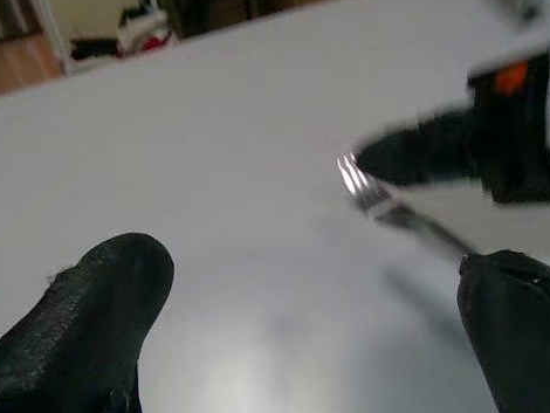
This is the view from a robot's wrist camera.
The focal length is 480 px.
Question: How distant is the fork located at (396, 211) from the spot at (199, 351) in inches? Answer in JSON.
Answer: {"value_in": 6}

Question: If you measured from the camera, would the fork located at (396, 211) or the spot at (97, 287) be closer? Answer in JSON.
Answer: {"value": "spot at (97, 287)"}

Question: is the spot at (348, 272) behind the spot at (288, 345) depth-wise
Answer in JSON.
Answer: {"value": true}

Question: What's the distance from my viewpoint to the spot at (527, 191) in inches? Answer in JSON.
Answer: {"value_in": 7}

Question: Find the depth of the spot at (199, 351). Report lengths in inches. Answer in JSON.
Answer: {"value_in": 9}

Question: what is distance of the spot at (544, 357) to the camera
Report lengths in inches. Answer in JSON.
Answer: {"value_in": 3}

